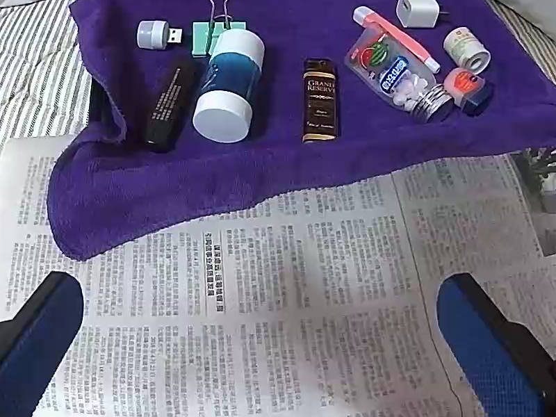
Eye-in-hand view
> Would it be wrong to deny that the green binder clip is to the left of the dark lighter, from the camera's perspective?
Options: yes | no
yes
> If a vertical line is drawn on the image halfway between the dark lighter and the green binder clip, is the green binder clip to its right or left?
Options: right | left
left
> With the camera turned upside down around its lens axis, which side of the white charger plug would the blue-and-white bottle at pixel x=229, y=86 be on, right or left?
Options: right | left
right
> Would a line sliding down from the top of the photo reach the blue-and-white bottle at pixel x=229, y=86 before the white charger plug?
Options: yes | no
no
